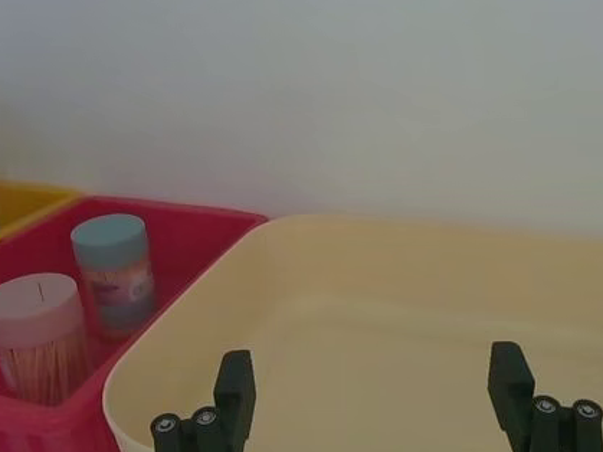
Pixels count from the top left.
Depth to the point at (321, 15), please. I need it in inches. It's 15.5 in away.
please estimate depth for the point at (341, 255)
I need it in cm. 42.4 cm from the camera.
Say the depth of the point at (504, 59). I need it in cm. 35.8 cm, roughly.
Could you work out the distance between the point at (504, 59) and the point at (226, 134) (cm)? It comes to 22.0 cm.
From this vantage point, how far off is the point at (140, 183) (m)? That's 0.505 m.
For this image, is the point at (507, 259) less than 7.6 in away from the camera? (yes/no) no
